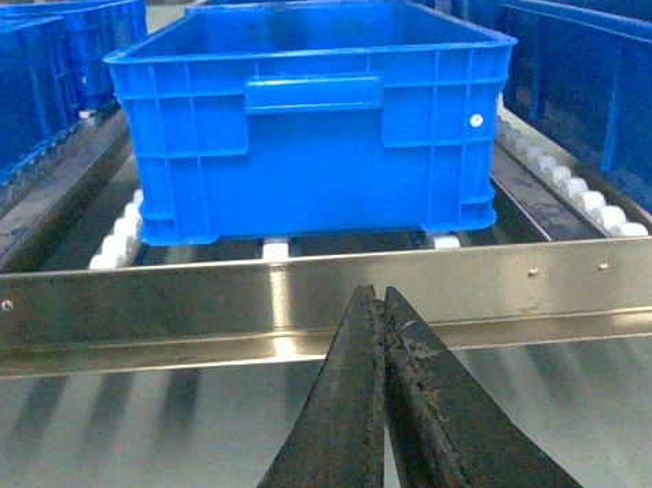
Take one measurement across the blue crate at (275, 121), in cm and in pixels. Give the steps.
Physical span ≈ 29.2 cm
Opposite edges: (130, 129), (496, 109)
Span in the image = √((496 − 130)² + (129 − 109)²) = 367 px
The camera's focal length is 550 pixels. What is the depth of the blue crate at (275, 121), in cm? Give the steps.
Distance from the camera = focal length × physical span ÷ span in the image = 550 × 29.2 ÷ 367 = 43.8 cm
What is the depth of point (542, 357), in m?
0.81
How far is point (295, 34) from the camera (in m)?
0.84
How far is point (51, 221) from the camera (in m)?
0.52
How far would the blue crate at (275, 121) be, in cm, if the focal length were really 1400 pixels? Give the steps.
Distance from the camera = focal length × physical span ÷ span in the image = 1400 × 29.2 ÷ 367 = 111.4 cm
